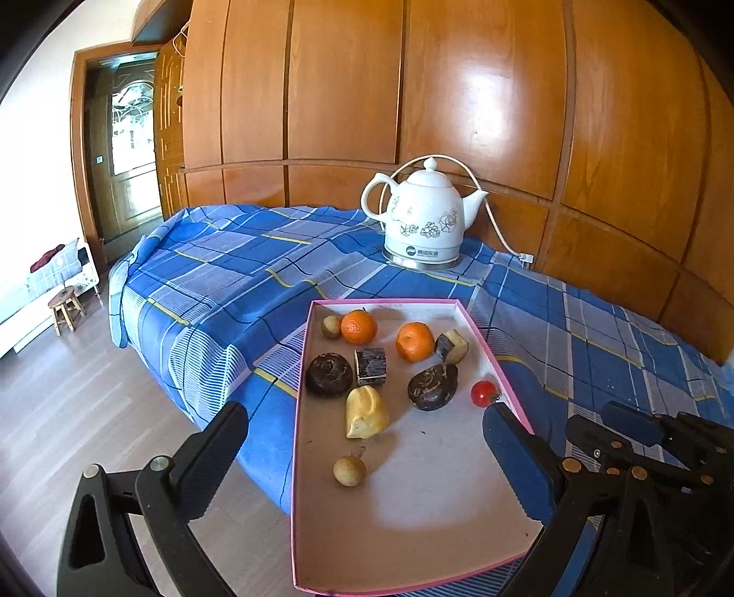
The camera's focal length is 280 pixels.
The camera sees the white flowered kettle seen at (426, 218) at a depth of 44cm.
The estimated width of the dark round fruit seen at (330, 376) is 4cm.
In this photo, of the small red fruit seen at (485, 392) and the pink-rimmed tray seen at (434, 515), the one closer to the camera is the pink-rimmed tray.
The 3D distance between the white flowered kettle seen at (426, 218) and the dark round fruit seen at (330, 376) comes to 32cm.
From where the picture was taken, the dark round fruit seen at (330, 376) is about 25cm away.
